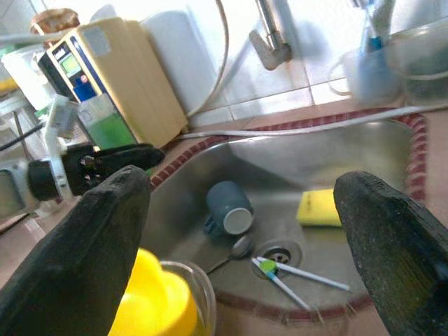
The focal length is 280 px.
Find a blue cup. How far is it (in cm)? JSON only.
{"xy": [231, 217], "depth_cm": 51.1}
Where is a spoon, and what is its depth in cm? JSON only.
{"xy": [241, 248], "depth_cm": 50.0}
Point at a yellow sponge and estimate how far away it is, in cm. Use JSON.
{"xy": [318, 211], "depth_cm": 47.4}
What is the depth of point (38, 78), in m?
0.719
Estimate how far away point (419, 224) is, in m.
0.064
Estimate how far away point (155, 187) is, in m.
0.523
